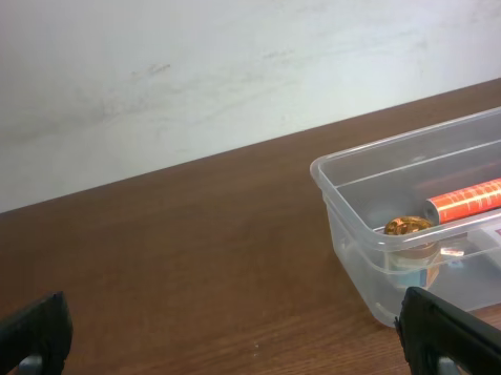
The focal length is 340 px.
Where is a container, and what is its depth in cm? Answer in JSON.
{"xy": [378, 179], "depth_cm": 33.0}
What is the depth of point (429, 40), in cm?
58.5
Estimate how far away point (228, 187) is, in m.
0.51
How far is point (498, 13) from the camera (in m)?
0.58
